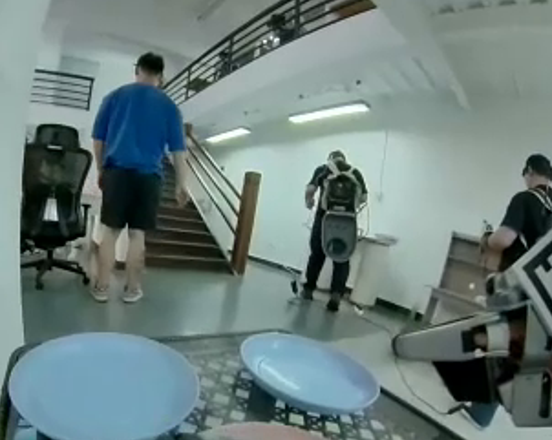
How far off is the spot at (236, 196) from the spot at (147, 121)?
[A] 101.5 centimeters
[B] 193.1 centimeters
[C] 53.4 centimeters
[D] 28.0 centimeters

B

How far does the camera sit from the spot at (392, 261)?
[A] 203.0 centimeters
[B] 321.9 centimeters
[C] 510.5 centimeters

B

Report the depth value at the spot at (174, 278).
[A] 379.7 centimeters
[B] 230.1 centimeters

B

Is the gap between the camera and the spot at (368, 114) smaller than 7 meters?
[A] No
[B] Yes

B

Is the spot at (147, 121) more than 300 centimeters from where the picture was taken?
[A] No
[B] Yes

A

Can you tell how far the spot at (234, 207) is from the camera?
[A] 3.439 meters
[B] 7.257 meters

A

